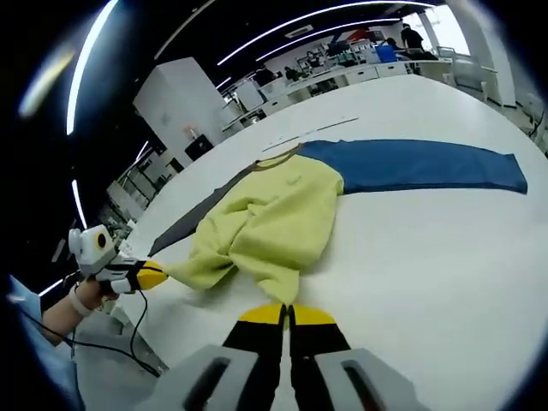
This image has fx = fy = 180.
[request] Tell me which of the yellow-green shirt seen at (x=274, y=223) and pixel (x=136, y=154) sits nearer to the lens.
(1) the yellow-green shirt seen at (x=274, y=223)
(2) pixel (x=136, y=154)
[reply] 1
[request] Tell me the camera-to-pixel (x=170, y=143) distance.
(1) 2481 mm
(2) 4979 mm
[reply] 1
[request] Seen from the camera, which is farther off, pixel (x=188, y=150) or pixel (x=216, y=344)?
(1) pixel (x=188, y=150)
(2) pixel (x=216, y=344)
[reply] 1
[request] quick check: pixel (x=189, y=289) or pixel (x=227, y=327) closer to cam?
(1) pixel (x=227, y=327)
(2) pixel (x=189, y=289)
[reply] 1
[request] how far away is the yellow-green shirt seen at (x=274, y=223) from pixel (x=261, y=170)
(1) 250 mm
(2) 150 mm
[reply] 1
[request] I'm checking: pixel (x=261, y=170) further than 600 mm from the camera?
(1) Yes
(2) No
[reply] 2
